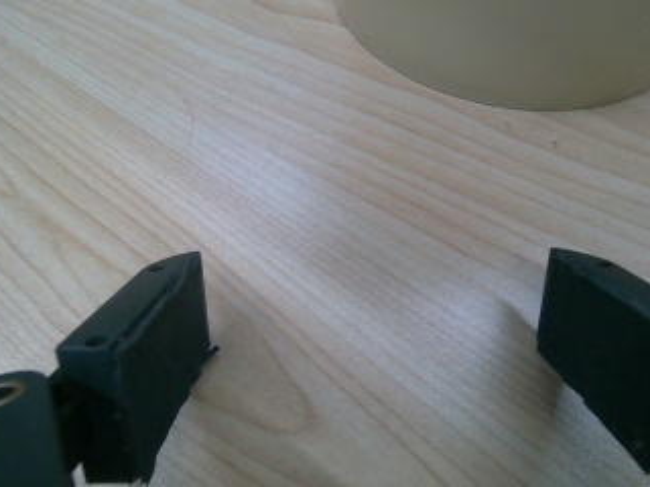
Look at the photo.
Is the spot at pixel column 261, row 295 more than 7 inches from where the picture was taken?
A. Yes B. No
B
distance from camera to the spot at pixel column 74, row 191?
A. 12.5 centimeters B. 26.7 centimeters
A
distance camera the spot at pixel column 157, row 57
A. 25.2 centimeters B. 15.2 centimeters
B
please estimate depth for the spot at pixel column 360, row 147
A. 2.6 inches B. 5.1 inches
B
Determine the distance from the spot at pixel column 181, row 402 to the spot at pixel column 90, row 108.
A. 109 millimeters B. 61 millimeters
A
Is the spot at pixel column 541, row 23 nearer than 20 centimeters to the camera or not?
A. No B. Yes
B
